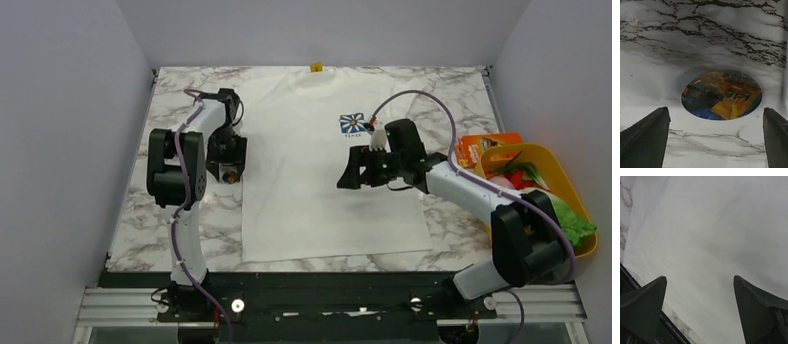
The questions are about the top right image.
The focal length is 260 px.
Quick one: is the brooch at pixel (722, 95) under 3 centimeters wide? no
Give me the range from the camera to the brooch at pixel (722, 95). about 5.5 inches
